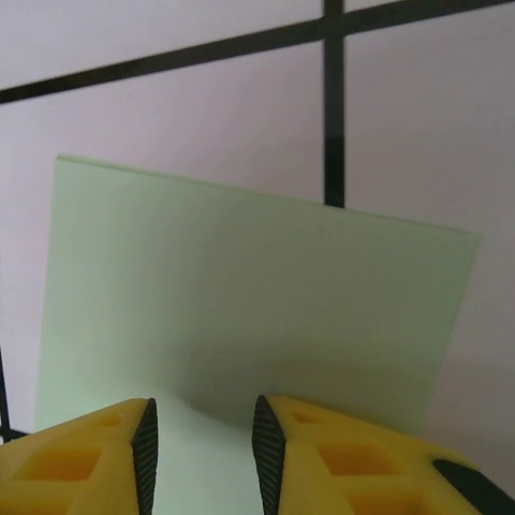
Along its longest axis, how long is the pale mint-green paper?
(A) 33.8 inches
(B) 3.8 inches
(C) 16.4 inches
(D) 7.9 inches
B
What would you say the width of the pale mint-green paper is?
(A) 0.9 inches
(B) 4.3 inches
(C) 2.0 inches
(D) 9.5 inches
C
